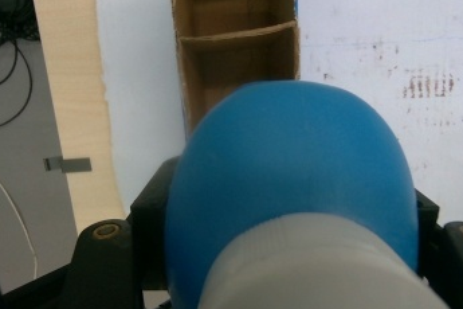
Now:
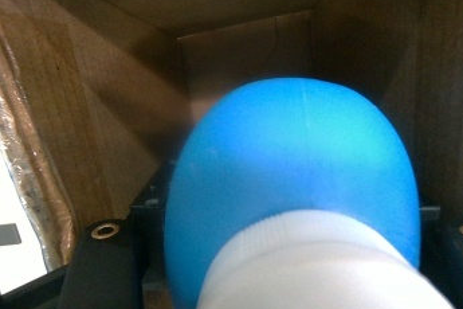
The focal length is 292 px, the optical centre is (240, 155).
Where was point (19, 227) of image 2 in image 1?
[91, 160]
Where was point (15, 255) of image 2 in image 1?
[87, 178]
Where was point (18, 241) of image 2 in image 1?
[89, 169]
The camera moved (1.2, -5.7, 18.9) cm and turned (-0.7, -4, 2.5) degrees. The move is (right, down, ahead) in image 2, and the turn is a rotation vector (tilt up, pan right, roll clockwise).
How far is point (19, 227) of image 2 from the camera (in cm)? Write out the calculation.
Same point in image 1: (91, 160)
Lens distortion: small
Without the rotation = (91, 160) rotated by (0.7, 4, -2.5) degrees = (116, 162)
Disparity in x = 116 - 19 = 97 px
Pixels from centre = 116 - 240 = -124 px
Depth = (focal length · move right - pixels from centre · move ahead) / disparity = (292 · 1.2 - (-124) · 18.9) / 97 = (350.4 - (-2343.6)) / 97 = 2694 / 97 = 27.8 cm
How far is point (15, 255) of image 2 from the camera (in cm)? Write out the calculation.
Same point in image 1: (87, 178)
Lens distortion: small
Without the rotation = (87, 178) rotated by (0.7, 4, -2.5) degrees = (113, 180)
Disparity in x = 113 - 15 = 98 px
Pixels from centre = 113 - 240 = -127 px
Depth = (focal length · move right - pixels from centre · move ahead) / disparity = (292 · 1.2 - (-127) · 18.9) / 98 = (350.4 - (-2400.3)) / 98 = 2750.7 / 98 = 28.1 cm
